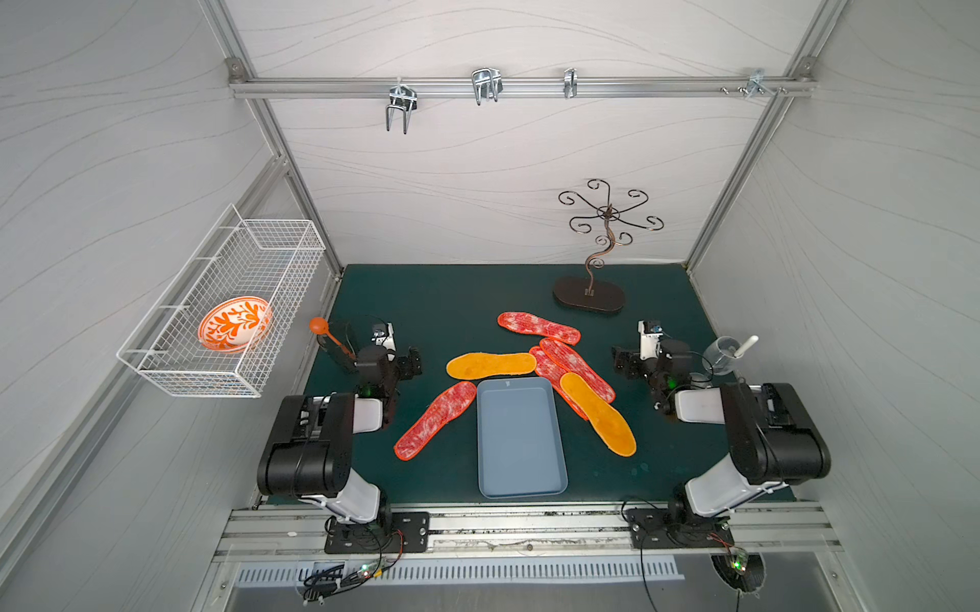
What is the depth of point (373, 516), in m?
0.631
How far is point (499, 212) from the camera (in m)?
1.139
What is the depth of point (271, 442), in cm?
47.1
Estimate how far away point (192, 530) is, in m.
0.675
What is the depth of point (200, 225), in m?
0.704
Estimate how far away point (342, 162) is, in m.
0.988
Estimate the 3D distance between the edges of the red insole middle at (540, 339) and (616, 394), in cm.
24.3
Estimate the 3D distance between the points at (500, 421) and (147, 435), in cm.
64.2
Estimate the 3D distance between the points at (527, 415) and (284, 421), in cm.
56.1
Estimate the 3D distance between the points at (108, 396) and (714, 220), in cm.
137.8
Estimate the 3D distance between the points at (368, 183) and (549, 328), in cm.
64.9
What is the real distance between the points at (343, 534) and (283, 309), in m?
0.422
